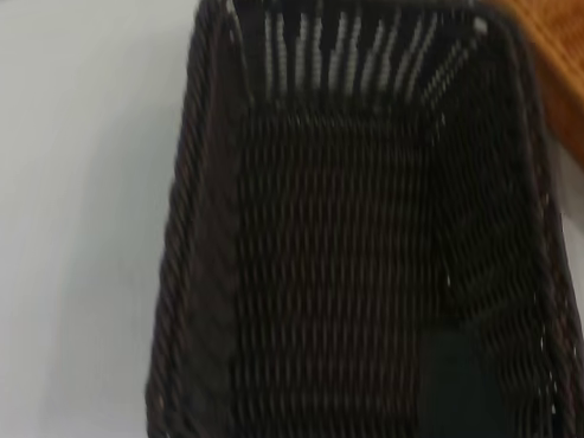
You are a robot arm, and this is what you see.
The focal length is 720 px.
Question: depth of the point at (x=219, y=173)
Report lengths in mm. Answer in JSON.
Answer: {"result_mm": 423}

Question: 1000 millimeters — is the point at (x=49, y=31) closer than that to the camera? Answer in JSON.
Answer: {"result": true}

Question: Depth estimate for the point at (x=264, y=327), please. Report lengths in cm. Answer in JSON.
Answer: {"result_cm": 43.2}

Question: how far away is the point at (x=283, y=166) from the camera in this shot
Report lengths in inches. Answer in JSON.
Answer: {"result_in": 19.3}

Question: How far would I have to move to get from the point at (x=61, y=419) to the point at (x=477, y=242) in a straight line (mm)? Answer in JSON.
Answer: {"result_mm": 256}

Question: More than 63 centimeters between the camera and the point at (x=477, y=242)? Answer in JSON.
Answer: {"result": false}

